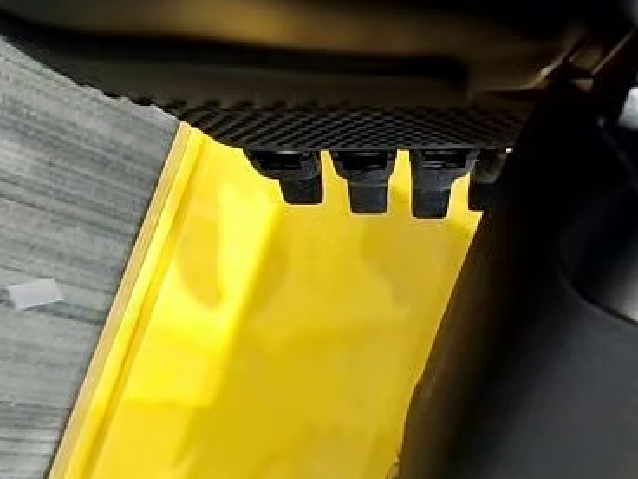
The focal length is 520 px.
Query: In this image, is point [442, 85] over 0.034 m away from the camera?
[A] No
[B] Yes
Result: B
Query: nearer the camera? point [11, 264] or point [300, 282]
[A] point [300, 282]
[B] point [11, 264]
Result: A
Query: I need to know: is point [9, 264] nearer the camera than point [401, 94] is?
[A] No
[B] Yes
Result: A
Query: Calculate the distance from point [11, 264] to point [432, 78].
[A] 1.209 m
[B] 0.619 m
[C] 2.362 m
[D] 4.613 m
Result: B
